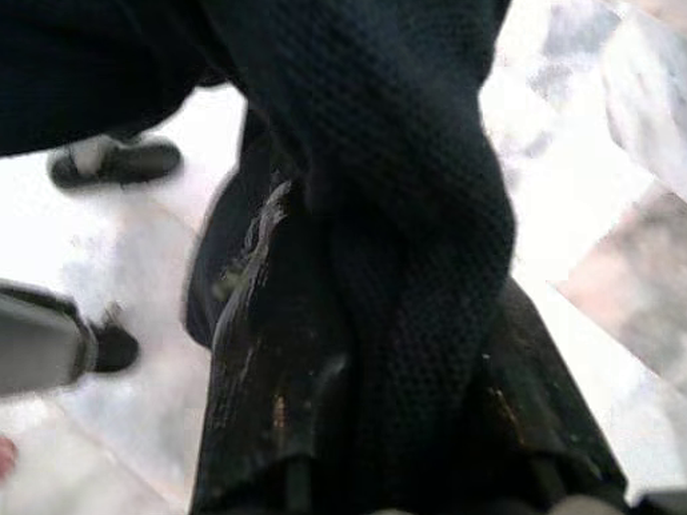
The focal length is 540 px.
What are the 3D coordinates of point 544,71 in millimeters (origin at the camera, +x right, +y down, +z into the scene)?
(352, -327, 946)

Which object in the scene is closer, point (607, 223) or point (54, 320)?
point (54, 320)

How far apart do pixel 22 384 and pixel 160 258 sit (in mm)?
419

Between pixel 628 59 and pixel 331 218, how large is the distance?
1.122m

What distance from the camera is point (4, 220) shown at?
0.708m

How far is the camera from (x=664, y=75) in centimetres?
100.2

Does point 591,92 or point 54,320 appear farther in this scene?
point 591,92

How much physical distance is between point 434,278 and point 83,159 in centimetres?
74.5

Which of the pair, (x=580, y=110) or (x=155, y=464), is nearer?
(x=155, y=464)

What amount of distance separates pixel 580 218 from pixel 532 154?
0.437 ft

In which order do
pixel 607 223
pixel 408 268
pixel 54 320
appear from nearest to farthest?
pixel 408 268 < pixel 54 320 < pixel 607 223

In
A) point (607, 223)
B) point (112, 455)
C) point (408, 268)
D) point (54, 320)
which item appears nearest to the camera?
point (408, 268)

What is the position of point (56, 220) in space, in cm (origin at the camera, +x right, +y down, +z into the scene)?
(-40.0, -5.1, 72.4)

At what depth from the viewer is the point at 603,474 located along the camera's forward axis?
7.1 centimetres

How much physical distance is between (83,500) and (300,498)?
0.762 m

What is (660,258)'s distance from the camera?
0.938m

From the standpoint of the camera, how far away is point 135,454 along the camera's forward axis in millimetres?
710

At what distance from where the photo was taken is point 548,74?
37.32 inches

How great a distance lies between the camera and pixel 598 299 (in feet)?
2.957

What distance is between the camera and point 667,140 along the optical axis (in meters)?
0.981

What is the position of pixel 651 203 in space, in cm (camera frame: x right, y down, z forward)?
(53.1, -9.4, 95.3)

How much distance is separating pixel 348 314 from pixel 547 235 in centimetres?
90.6

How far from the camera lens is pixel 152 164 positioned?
2.420 feet
